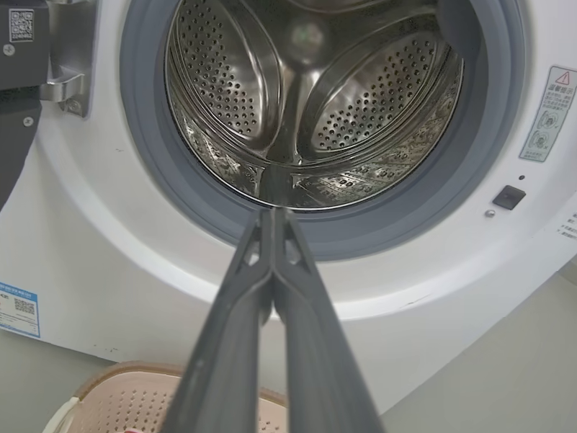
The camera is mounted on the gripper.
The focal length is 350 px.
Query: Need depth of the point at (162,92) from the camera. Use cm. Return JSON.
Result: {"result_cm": 33.3}
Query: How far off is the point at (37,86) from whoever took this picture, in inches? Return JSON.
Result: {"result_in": 10.0}
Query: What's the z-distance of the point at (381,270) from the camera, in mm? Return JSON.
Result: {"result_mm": 415}
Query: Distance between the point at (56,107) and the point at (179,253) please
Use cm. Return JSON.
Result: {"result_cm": 19.7}
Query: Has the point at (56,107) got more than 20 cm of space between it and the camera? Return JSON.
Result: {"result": true}
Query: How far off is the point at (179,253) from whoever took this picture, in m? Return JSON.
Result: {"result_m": 0.414}
